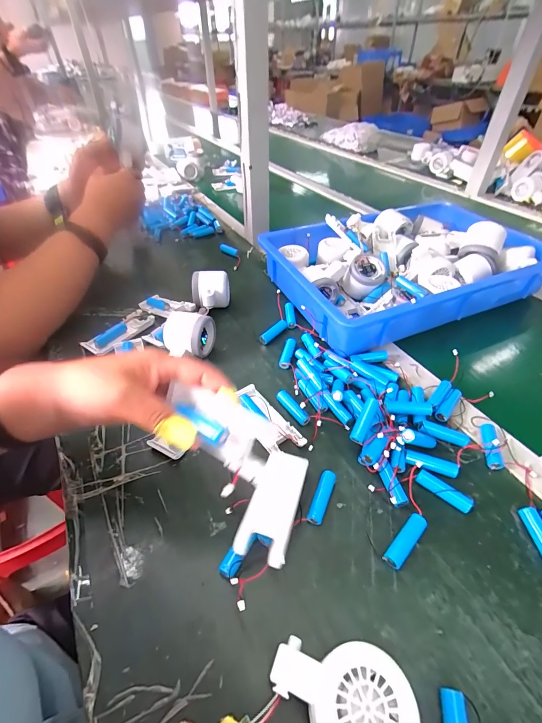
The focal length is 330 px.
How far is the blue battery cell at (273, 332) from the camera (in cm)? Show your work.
Edges: (260, 343), (286, 322)
Physical size ~ 5.0 cm
Apparent size = sqrt((286 - 260)**2 + (343 - 322)**2) = 33 px
Depth = focal length * physical size / apparent size = 330 * 5.0 / 33 = 50.0 cm
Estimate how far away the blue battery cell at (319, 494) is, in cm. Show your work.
Edges: (331, 471), (312, 524)
Physical size ~ 5.5 cm
Apparent size = sqrt((331 - 312)**2 + (524 - 471)**2) = 56 px
Depth = focal length * physical size / apparent size = 330 * 5.5 / 56 = 32.4 cm
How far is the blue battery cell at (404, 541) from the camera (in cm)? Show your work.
Edges: (422, 516), (389, 565)
Physical size ~ 5.2 cm
Apparent size = sqrt((422 - 389)**2 + (565 - 516)**2) = 59 px
Depth = focal length * physical size / apparent size = 330 * 5.2 / 59 = 29.1 cm
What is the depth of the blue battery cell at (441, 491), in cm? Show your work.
Edges: (416, 474), (472, 509)
Physical size ~ 6.4 cm
Apparent size = sqrt((472 - 416)**2 + (509 - 474)**2) = 66 px
Depth = focal length * physical size / apparent size = 330 * 6.4 / 66 = 32.0 cm
